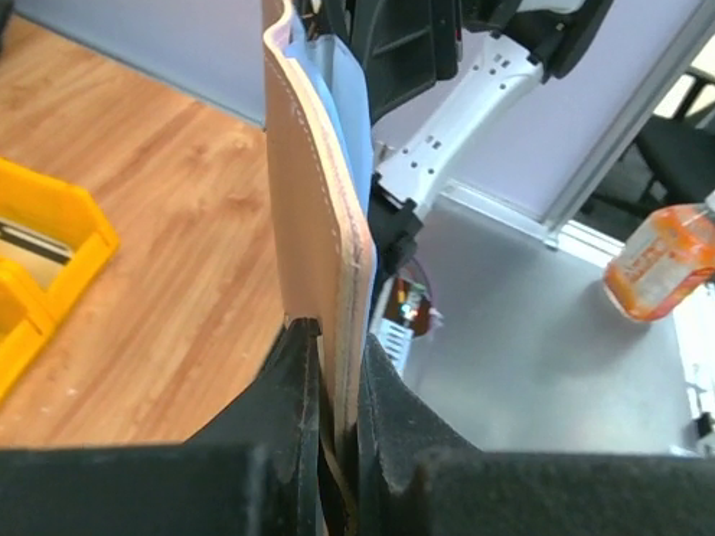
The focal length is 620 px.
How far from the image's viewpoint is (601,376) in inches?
30.80

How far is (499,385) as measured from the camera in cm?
71.4

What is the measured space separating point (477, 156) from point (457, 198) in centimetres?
6.8

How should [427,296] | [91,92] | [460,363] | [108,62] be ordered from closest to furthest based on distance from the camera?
[460,363]
[427,296]
[91,92]
[108,62]

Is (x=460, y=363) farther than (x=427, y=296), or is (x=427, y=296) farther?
(x=427, y=296)

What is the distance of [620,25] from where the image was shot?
29.81 inches

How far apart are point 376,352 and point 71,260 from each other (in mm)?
525

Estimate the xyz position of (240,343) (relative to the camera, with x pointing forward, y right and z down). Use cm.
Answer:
(63.4, -12.0, 7.7)

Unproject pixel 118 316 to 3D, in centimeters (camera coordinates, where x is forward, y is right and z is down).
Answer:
(60.6, -23.4, 4.7)

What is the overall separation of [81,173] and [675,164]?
80.79 inches

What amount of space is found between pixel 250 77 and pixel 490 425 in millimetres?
610

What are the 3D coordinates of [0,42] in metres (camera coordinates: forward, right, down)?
(0.751, -0.442, -0.279)

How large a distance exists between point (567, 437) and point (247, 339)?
0.37 metres

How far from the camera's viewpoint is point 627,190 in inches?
106.73

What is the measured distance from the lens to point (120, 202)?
706 mm

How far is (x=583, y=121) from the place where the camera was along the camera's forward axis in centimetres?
84.9

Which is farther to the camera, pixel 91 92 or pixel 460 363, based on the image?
pixel 91 92

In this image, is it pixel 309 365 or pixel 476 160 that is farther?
pixel 476 160

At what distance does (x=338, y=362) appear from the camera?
0.10 metres

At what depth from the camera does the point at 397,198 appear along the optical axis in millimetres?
619

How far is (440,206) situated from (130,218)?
1.425ft

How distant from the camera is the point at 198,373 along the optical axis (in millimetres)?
593

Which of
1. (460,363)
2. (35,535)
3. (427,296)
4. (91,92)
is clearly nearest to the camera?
(35,535)
